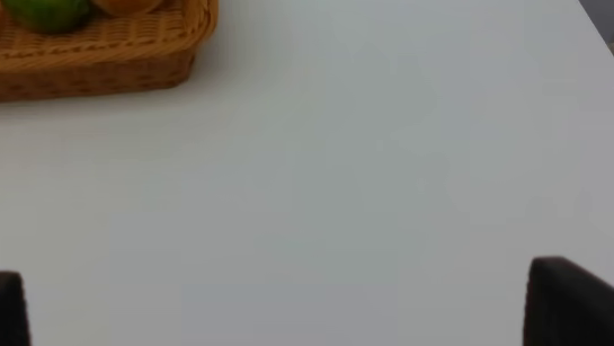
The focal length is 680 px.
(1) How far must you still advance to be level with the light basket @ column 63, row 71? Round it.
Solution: 39cm
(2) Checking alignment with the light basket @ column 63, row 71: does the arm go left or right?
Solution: left
